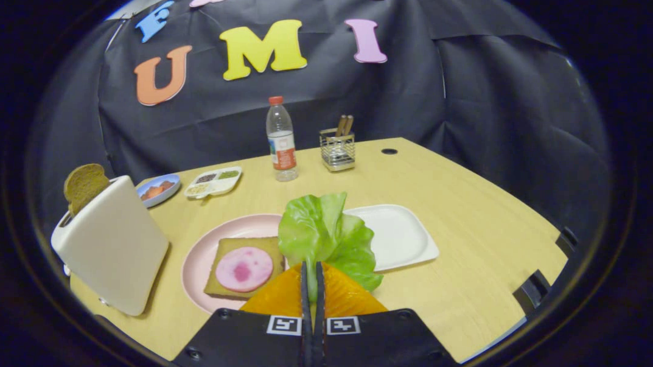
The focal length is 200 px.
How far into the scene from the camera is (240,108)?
26.73 inches

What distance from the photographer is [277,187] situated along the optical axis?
460 millimetres

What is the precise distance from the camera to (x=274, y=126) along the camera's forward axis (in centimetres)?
41.9

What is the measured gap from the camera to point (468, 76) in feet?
1.856

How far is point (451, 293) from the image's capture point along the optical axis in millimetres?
167

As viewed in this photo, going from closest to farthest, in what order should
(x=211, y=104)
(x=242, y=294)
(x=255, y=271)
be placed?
(x=242, y=294), (x=255, y=271), (x=211, y=104)

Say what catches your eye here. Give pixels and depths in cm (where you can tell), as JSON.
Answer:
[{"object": "white toaster", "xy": [111, 245]}, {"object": "pink plate", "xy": [201, 254], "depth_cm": 22.8}, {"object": "wire holder", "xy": [337, 149]}, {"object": "leafy greens", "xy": [325, 234], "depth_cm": 15.5}, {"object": "small blue plate", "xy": [157, 189], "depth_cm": 42.1}, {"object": "white tray", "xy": [398, 234], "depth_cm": 28.1}]

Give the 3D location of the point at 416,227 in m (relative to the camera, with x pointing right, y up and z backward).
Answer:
(0.144, -0.082, -0.283)

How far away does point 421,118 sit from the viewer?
0.839 meters

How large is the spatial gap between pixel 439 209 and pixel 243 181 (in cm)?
47.8

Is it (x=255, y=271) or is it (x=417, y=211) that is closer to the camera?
(x=255, y=271)

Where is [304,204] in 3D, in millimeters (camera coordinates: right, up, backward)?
(-19, -21, -173)

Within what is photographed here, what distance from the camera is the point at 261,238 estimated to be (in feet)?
0.849

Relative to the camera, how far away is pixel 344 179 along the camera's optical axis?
474mm

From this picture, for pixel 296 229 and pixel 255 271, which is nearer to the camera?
pixel 296 229

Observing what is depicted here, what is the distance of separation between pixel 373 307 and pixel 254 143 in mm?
791

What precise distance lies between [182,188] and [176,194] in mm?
35

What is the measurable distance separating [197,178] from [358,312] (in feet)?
1.922
